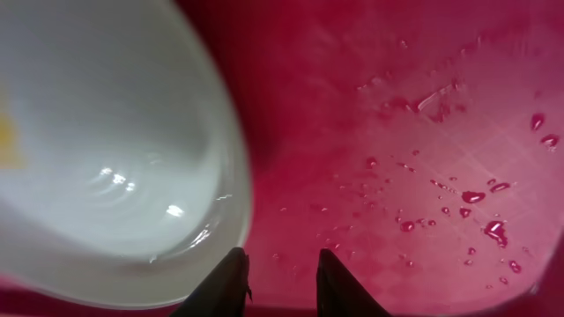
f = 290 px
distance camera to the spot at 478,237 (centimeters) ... 12.2
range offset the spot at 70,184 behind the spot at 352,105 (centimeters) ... 3.5
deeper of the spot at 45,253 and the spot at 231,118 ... spot at 45,253
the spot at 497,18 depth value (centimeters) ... 8.3
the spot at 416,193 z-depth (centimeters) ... 11.6
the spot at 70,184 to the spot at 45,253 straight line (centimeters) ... 5.5
